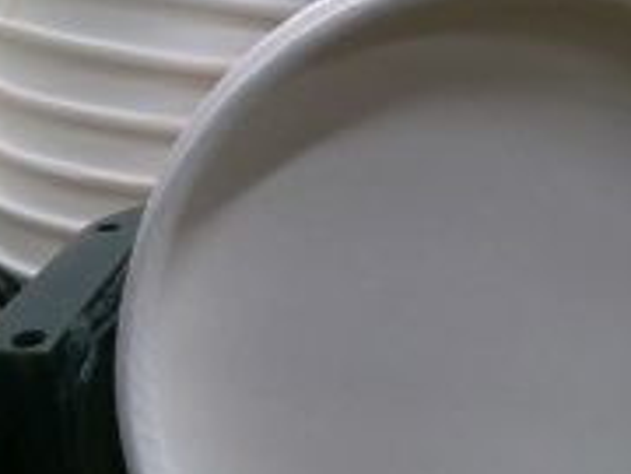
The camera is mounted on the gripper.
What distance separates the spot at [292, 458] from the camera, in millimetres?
About 80 mm

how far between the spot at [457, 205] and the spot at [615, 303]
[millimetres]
About 20 mm

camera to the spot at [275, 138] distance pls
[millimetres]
About 77 mm

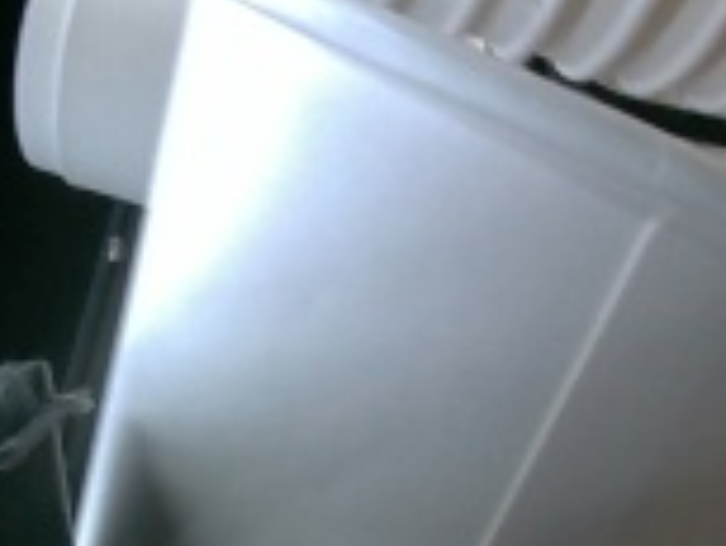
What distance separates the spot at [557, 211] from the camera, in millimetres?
About 60 mm

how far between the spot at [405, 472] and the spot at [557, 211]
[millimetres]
About 24 mm

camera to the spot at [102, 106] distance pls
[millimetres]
About 259 mm

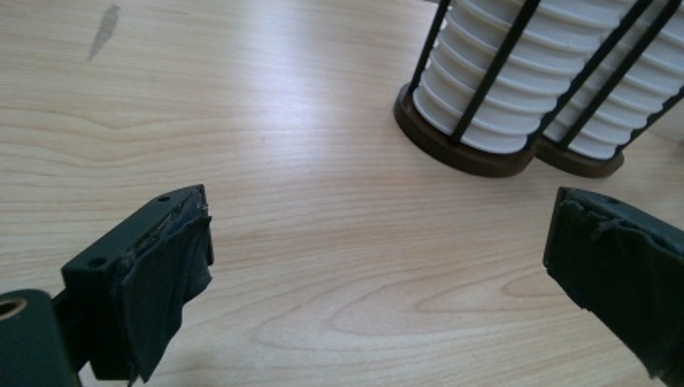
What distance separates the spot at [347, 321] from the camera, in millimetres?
About 135 mm

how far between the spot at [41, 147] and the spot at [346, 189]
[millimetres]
About 143 mm

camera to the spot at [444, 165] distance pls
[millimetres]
About 231 mm

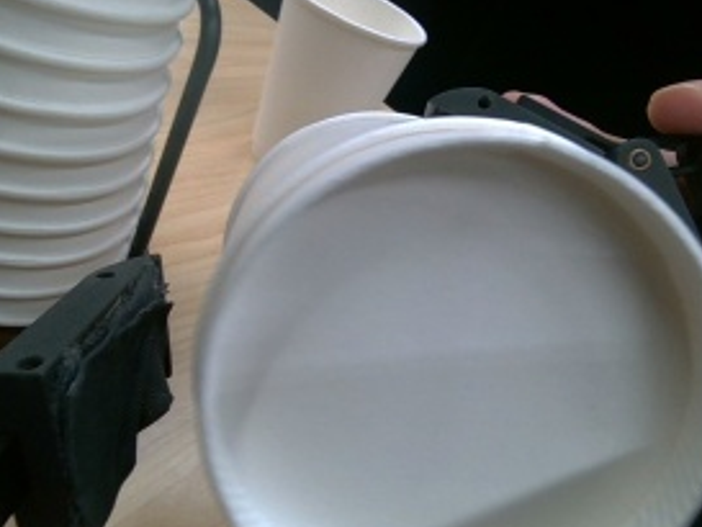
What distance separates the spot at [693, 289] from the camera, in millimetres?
About 70 mm

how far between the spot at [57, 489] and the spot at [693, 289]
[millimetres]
About 83 mm

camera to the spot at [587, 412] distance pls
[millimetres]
About 77 mm

